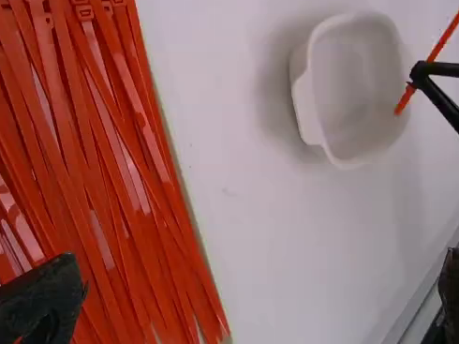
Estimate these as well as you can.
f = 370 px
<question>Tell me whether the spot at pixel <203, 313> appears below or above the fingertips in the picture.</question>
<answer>below</answer>
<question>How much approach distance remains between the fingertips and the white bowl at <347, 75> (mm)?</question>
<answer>approx. 336 mm</answer>
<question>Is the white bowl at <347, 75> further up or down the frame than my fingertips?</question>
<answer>up</answer>
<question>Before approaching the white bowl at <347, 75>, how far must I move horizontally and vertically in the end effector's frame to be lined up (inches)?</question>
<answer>right by 4 in, down by 2 in</answer>
